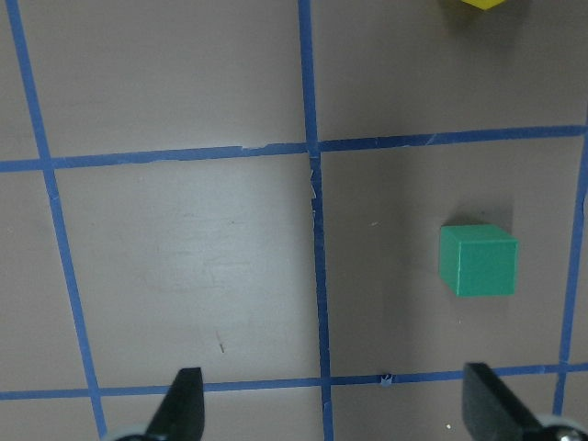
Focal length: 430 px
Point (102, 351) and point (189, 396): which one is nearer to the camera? Point (189, 396)
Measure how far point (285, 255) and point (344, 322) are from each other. 9.0 cm
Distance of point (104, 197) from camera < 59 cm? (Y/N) Y
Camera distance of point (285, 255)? 40.2 cm
